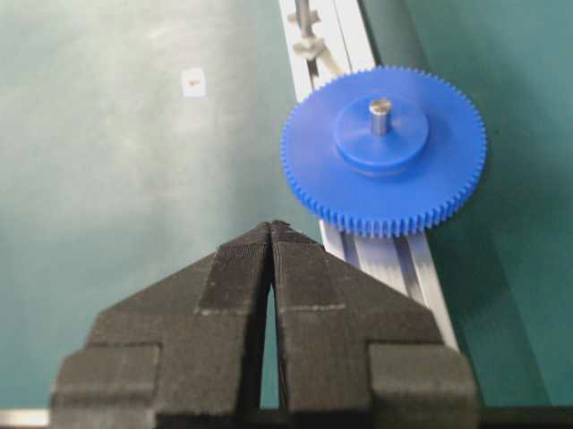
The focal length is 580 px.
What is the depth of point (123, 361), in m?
0.080
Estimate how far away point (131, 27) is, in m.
0.513
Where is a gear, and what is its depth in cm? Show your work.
Pixel: (395, 182)
Opposite edges: (281, 151), (485, 151)
Size in the image = 485 − 281 = 204 px
Actual size ≈ 11.6 cm
Distance from the camera = focal length × actual size / size in the image = 580 × 11.6 / 204 = 33.0 cm
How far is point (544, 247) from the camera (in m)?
0.346
